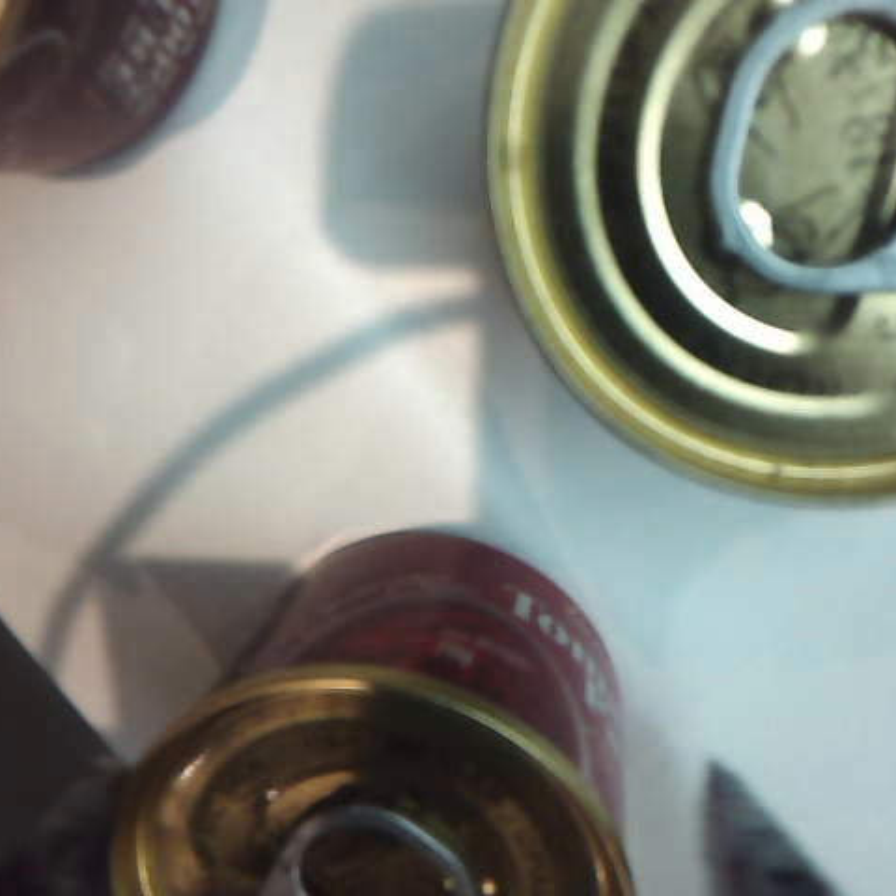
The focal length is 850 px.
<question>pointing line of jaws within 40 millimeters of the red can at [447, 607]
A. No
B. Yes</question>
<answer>B. Yes</answer>
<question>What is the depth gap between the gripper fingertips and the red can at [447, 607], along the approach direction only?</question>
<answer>0.4 inches.</answer>
